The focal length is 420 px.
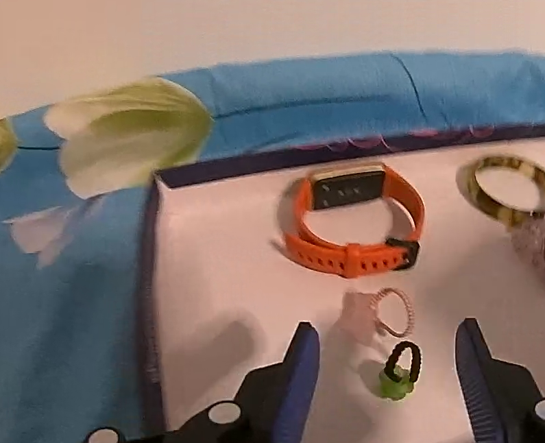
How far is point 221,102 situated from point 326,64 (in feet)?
0.261

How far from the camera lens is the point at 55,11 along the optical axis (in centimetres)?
23.9

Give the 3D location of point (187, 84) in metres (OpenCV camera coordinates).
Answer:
(-0.062, -0.092, 0.276)

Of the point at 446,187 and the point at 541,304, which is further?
the point at 446,187

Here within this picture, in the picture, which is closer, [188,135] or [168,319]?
[168,319]

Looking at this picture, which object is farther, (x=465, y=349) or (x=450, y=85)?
(x=450, y=85)

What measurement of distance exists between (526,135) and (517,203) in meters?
0.055

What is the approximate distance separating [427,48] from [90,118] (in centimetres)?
25.7

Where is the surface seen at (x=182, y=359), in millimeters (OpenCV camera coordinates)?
(-41, 58, 173)

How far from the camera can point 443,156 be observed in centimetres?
24.1

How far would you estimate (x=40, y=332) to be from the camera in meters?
0.187

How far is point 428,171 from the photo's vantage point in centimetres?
24.2

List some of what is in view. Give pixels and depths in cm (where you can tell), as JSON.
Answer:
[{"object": "orange watch", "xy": [355, 222], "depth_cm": 22.2}, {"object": "green-bead hair tie", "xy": [400, 376]}, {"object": "shallow white tray", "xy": [218, 277], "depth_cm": 20.3}, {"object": "mottled bangle", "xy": [509, 193]}, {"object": "pink hair tie", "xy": [382, 315]}]

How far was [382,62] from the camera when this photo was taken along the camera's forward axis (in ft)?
0.936

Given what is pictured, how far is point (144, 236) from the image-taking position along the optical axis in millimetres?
189

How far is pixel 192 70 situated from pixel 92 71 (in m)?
0.077

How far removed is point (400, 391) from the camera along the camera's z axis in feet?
0.483

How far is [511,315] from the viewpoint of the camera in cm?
16.9
